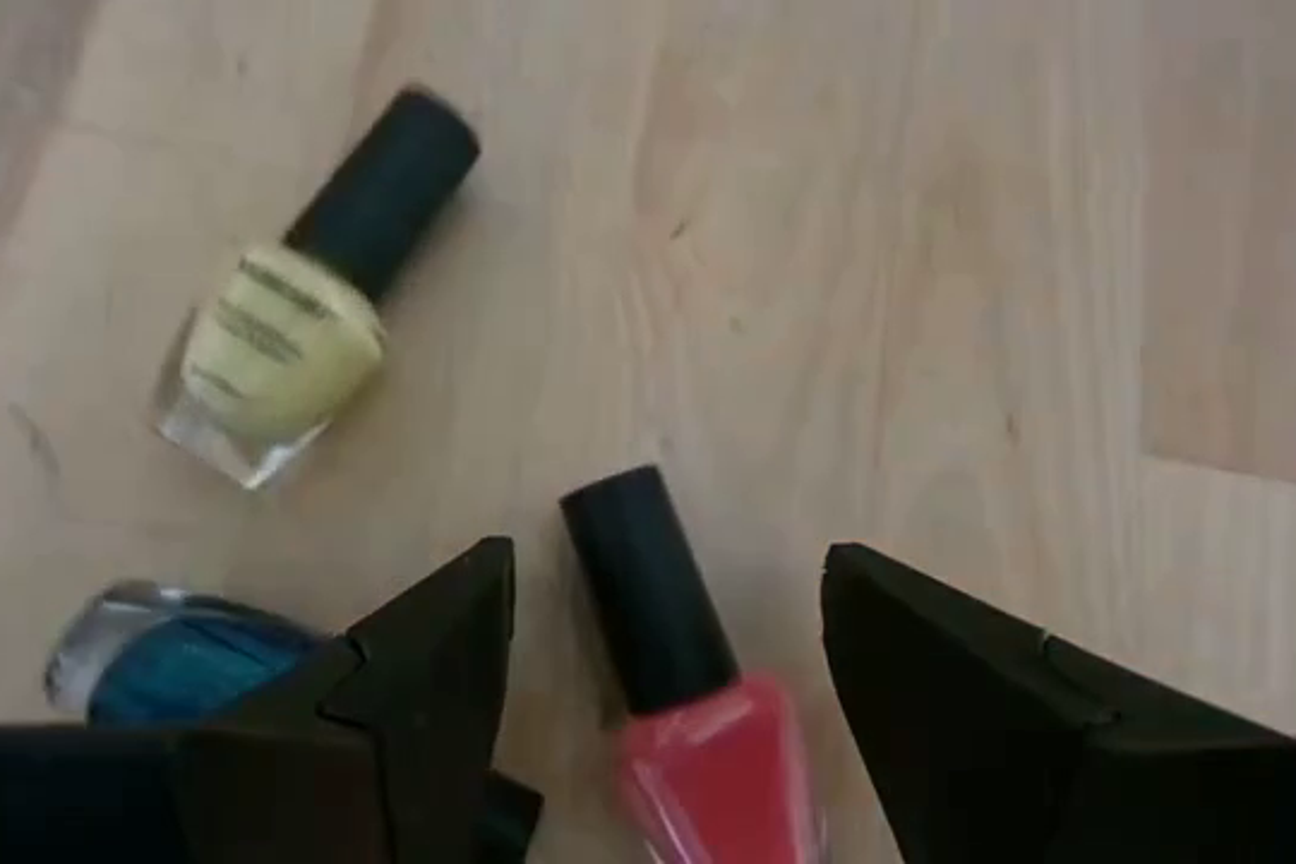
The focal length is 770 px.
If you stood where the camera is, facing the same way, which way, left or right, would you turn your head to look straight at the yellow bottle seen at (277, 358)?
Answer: Left.
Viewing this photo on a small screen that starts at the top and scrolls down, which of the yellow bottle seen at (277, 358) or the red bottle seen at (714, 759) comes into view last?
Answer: The red bottle.
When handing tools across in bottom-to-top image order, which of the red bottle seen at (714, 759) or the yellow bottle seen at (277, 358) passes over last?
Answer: The yellow bottle.
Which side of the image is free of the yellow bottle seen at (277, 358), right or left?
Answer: Right.
